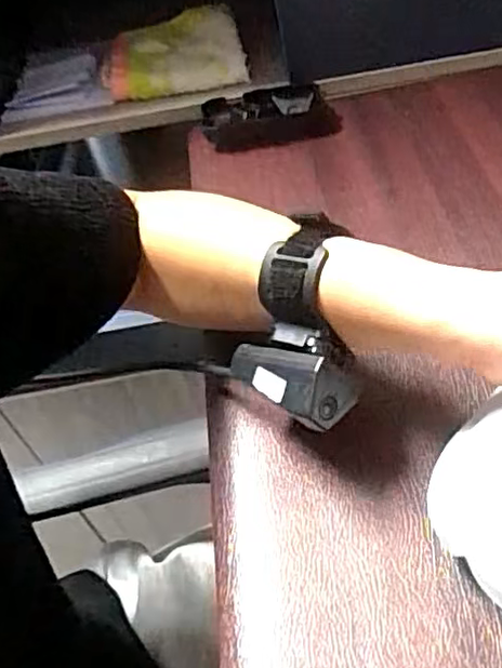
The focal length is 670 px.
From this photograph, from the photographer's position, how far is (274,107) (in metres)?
0.60

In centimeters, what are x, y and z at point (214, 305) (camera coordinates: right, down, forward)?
(-1.8, -1.7, 38.1)

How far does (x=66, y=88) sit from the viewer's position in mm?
683

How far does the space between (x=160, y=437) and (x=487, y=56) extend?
1.538 feet

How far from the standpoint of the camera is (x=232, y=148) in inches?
23.92

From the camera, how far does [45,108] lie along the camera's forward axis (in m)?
0.68

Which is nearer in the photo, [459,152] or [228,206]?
[228,206]

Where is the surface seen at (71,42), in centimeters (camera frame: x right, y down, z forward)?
(-20.1, -33.7, 79.7)

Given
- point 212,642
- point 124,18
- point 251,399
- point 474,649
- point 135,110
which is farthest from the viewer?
point 124,18

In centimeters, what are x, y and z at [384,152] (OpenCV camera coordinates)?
(11.7, -15.9, 56.6)

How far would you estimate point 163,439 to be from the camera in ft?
1.82

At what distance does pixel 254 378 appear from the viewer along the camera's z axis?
0.35m

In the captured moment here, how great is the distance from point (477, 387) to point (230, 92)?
0.39 meters

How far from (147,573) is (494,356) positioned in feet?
1.20

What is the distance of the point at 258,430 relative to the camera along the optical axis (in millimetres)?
398

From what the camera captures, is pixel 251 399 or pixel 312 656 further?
pixel 251 399

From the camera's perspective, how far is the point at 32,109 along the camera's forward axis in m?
0.68

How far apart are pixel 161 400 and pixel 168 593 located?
212 mm

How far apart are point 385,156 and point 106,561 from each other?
15.97 inches

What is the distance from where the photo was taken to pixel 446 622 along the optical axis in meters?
0.31

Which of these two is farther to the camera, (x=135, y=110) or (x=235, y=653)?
(x=135, y=110)

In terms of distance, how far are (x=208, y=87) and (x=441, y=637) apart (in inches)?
20.76

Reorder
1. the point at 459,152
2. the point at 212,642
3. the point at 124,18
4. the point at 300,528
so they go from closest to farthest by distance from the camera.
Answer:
1. the point at 300,528
2. the point at 212,642
3. the point at 459,152
4. the point at 124,18
